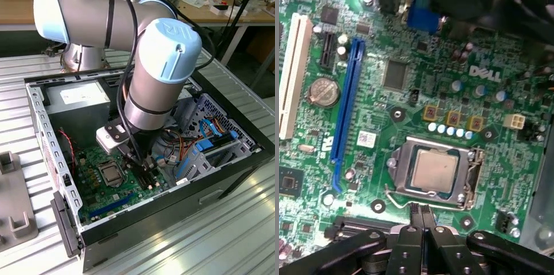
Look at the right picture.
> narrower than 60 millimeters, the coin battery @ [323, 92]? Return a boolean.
true
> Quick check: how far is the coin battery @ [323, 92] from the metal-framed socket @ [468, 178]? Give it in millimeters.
I'd say 129 millimeters.
